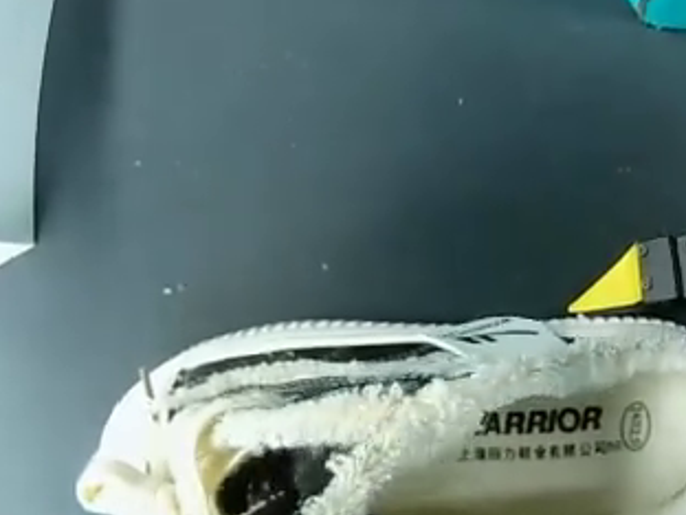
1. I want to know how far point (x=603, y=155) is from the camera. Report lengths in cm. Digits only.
16.6
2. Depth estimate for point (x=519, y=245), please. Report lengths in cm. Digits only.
17.4
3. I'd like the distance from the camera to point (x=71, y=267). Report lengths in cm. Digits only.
25.1
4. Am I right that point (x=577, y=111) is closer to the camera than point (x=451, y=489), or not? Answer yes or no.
No.
